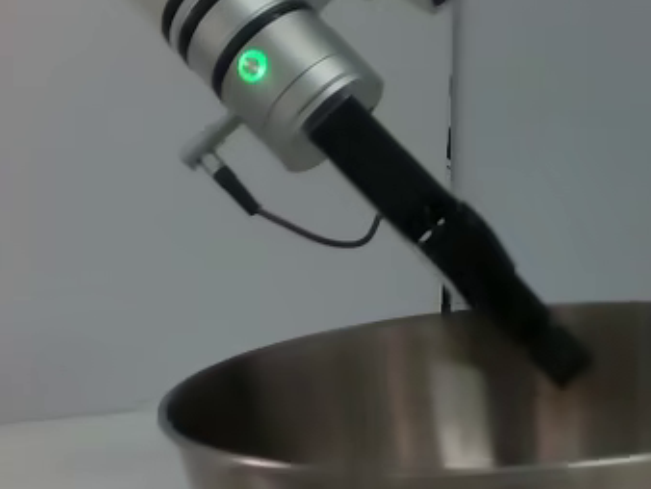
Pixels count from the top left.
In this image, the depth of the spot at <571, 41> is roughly 88.1 cm.
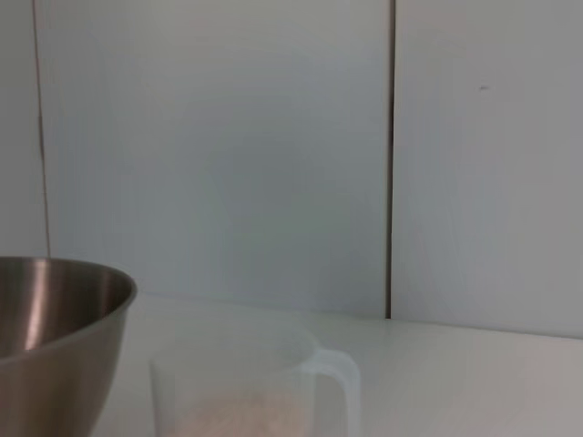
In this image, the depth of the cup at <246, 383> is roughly 39.2 cm.
